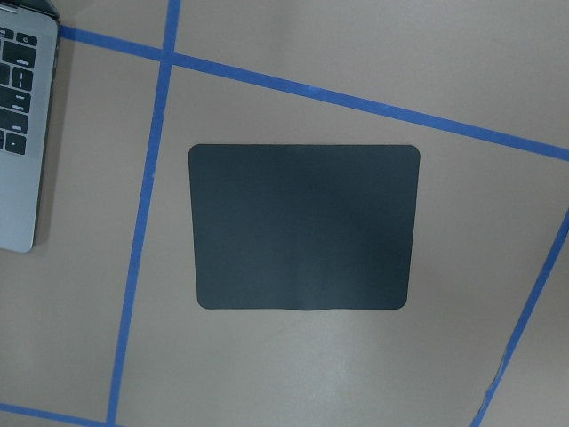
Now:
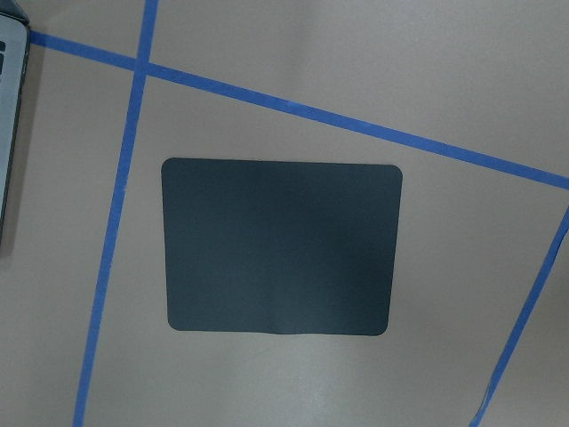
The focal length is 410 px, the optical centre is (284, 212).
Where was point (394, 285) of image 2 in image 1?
[412, 260]
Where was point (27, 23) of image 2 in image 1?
[57, 18]
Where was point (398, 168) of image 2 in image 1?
[416, 148]
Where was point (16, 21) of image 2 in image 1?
[47, 17]
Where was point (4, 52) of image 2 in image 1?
[35, 46]
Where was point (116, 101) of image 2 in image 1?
[143, 91]
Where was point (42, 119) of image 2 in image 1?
[73, 110]
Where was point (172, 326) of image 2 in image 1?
[201, 305]
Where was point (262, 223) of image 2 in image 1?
[286, 205]
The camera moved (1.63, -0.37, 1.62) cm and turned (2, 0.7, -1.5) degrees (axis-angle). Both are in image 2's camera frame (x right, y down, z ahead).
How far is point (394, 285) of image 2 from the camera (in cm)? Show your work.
Match in image 1: (412, 260)
Lens distortion: small
With the camera's turn undone = (412, 260) rotated by (-2, -0.7, 1.5) degrees = (406, 278)
Disparity in x = 406 - 394 = 12 px
Pixels from centre = 406 - 284 = 122 px
Depth = (focal length · move right - pixels from centre · move ahead) / disparity = (410 · 1.63 - 122 · 1.62) / 12 = (668.3 - 197.64) / 12 = 470.66 / 12 = 39.2 cm
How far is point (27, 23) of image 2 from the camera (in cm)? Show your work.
Match in image 1: (57, 18)
Lens distortion: small
With the camera's turn undone = (57, 18) rotated by (-2, -0.7, 1.5) degrees = (59, 28)
Disparity in x = 59 - 27 = 32 px
Pixels from centre = 59 - 284 = -225 px
Depth = (focal length · move right - pixels from centre · move ahead) / disparity = (410 · 1.63 - (-225) · 1.62) / 32 = (668.3 - (-364.5)) / 32 = 1032.8 / 32 = 32.3 cm
